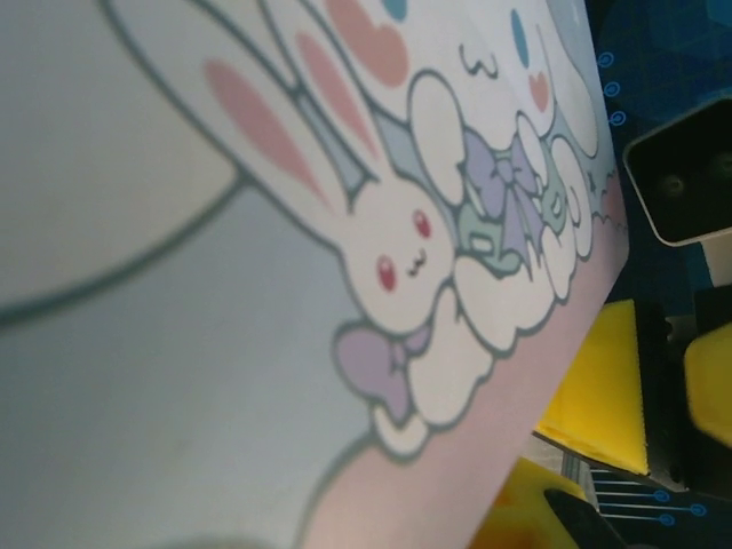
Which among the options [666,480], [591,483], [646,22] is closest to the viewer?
[666,480]

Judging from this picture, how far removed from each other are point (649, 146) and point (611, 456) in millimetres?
110

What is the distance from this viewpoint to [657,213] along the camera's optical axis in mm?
165

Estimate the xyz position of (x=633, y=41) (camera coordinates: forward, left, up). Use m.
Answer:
(0.535, -0.325, 0.282)

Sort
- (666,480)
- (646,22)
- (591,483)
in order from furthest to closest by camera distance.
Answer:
(591,483) → (646,22) → (666,480)

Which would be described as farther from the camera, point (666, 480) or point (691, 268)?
point (691, 268)

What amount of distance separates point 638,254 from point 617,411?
1.716 feet

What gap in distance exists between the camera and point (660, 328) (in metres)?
0.15

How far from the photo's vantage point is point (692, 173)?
153mm

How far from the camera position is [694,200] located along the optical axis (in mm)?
154

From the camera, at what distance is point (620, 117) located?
55.7cm

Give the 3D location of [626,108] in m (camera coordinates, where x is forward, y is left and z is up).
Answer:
(0.552, -0.326, 0.207)

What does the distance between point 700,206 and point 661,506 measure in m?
0.64

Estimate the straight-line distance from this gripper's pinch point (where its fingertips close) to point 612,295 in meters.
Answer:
0.61

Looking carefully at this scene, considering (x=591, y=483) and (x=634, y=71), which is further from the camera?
(x=591, y=483)

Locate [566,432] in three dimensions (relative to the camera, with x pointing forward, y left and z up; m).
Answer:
(0.134, -0.061, -0.048)

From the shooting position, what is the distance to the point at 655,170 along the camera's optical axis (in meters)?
0.16

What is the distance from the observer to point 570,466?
0.54 m

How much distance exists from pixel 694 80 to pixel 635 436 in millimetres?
553

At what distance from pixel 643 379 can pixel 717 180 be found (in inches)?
2.80

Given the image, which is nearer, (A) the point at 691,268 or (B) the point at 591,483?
(A) the point at 691,268

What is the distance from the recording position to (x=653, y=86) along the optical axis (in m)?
0.53

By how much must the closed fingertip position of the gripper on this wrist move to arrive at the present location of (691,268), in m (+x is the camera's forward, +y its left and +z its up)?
(0.462, -0.409, 0.041)

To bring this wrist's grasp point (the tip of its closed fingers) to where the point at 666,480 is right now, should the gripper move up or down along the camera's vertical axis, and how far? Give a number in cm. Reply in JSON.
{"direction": "down", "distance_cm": 3.3}

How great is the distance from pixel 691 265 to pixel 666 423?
0.51m

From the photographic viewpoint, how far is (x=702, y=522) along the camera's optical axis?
1.935 ft
